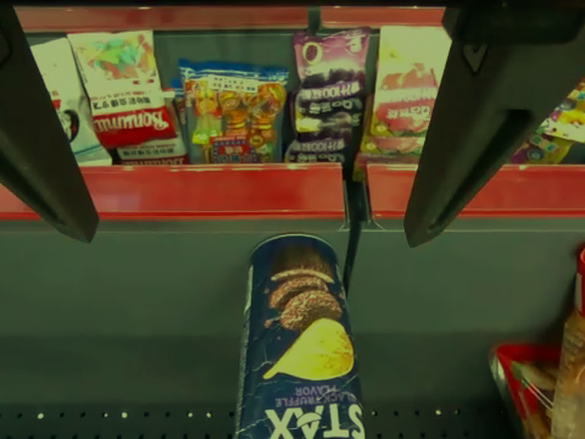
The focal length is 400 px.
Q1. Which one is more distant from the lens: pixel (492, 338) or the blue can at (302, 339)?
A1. Pixel (492, 338).

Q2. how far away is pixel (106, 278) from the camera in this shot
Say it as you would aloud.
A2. Twelve inches.

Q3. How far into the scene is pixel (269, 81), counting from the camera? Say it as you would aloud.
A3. Twenty-four inches.

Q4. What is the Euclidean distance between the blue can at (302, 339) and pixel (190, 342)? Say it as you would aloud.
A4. Eight inches.

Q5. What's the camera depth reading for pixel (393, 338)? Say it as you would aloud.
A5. Fifteen inches.

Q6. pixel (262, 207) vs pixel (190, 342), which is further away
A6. Pixel (190, 342).

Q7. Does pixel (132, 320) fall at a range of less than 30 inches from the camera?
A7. Yes.

